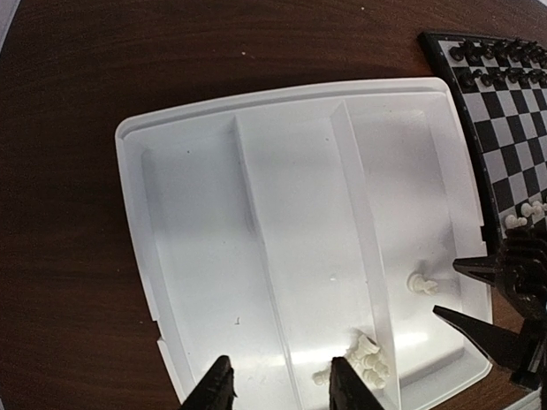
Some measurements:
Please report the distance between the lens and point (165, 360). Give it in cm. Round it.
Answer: Approx. 17 centimetres
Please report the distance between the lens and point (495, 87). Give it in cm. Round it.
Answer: Approx. 26 centimetres
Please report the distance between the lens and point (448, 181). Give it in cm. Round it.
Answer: Approx. 24 centimetres
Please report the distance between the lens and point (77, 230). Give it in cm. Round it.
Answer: Approx. 21 centimetres
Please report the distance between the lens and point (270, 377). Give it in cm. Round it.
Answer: Approx. 21 centimetres
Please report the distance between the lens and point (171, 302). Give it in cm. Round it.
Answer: Approx. 21 centimetres
